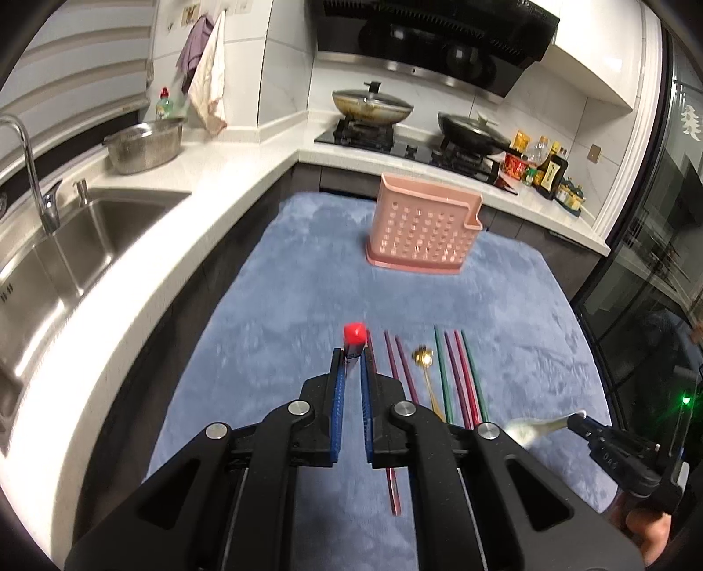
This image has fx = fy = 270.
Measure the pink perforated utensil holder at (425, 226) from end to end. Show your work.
True size: about 16.2 cm
Edges: (417, 272), (435, 182)
Apparent size = sqrt((435 - 417)^2 + (272 - 182)^2) = 92 px
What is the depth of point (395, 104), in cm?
81.9
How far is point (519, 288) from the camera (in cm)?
49.7
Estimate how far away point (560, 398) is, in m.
0.311
